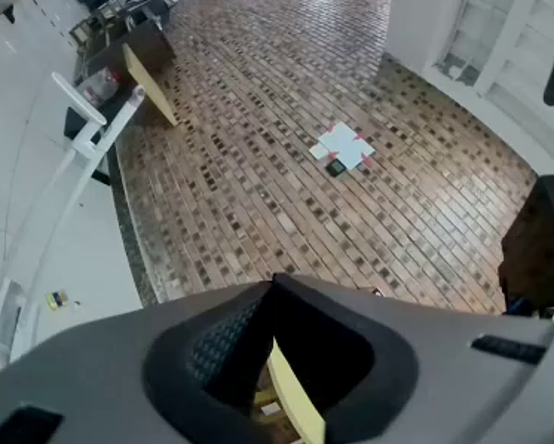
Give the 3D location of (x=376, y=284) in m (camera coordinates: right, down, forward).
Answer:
(0.471, 0.312, 1.050)

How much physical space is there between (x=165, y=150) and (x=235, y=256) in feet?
3.214

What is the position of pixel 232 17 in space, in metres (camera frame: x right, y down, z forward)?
(-0.548, -2.441, 1.951)

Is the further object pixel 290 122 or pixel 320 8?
pixel 320 8

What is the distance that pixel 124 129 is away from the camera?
1690 millimetres

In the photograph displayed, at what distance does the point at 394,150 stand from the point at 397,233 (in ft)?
1.618

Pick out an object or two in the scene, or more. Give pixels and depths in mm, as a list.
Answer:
- brick wall (389, 164): 1172 mm

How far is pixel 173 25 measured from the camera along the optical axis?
2205 mm

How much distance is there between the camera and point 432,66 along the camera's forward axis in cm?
125.8

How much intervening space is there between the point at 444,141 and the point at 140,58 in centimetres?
260.2

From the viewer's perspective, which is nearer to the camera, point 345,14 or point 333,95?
point 333,95

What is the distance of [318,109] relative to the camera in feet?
4.459

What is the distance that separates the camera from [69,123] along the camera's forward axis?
1.194 metres

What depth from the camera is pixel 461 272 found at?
0.966m

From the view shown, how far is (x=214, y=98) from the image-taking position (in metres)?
1.572

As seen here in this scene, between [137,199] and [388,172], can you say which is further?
[137,199]

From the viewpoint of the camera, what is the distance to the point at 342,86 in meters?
1.370

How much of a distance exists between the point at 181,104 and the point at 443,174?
6.544 feet
